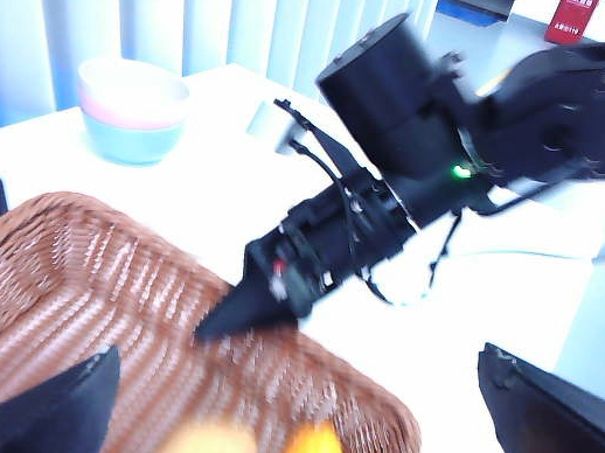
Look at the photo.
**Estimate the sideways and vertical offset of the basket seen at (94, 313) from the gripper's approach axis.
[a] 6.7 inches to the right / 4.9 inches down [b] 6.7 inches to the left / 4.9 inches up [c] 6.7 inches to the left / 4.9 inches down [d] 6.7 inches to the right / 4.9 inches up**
[c]

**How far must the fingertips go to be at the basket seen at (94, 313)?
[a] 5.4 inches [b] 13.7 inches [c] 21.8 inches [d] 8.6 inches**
[b]

